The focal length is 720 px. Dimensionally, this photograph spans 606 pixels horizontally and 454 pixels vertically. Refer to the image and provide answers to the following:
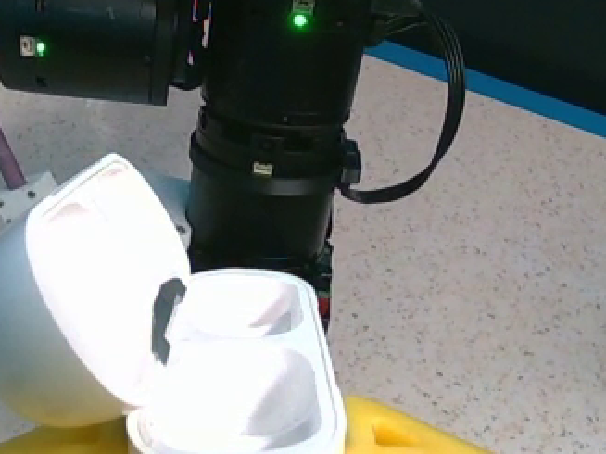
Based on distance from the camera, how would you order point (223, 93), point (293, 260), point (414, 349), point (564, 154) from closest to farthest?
point (223, 93) < point (293, 260) < point (414, 349) < point (564, 154)

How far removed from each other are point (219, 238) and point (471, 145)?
1.267ft

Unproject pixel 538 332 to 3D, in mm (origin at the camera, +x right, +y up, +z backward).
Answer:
(138, -62, -448)

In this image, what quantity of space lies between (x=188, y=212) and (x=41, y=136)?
11.21 inches

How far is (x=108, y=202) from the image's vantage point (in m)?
0.079

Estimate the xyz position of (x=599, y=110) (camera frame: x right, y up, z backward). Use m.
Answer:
(0.282, 0.113, -0.714)

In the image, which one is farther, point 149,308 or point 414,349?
point 414,349

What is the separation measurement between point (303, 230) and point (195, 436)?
0.205 metres

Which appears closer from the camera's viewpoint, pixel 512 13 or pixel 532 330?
pixel 532 330

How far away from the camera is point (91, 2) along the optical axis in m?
0.221

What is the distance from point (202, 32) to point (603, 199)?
0.421 meters

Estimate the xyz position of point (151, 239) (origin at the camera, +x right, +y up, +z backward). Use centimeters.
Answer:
(-1.8, -0.2, -8.5)

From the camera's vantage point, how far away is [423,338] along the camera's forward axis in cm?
42.8

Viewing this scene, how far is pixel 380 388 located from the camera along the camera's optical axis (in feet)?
1.288

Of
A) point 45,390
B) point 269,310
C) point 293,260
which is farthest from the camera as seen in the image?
point 293,260

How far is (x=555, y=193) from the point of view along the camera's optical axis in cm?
57.1

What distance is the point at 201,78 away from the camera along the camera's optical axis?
0.260m

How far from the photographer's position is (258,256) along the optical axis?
0.895ft

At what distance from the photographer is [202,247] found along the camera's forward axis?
10.88 inches

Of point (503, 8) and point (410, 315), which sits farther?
point (503, 8)

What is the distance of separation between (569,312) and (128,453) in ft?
1.447

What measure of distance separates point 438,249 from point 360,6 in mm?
283

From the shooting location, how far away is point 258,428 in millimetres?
72
